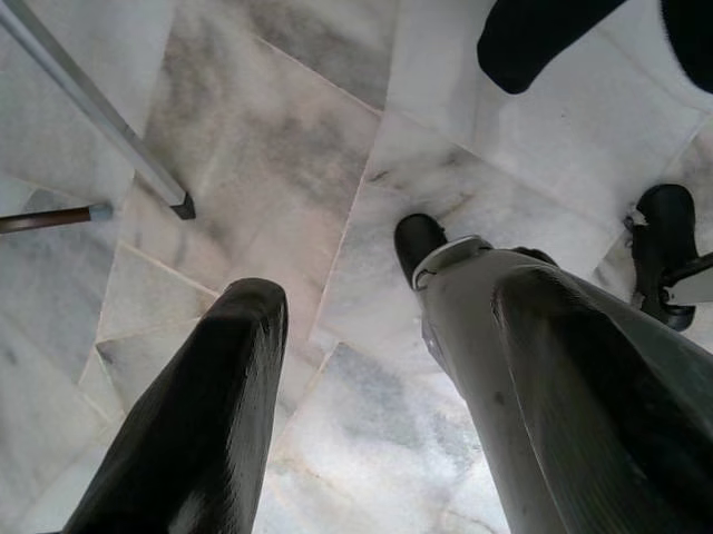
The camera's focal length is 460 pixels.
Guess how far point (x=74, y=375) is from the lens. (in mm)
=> roughly 709 mm
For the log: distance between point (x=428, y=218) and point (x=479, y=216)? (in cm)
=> roughly 7.0 cm
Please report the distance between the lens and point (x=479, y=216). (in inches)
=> roughly 23.9 in
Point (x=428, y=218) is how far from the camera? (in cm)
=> roughly 60.4 cm
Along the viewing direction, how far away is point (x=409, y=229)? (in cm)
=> roughly 59.7 cm
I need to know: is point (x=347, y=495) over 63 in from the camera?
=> no
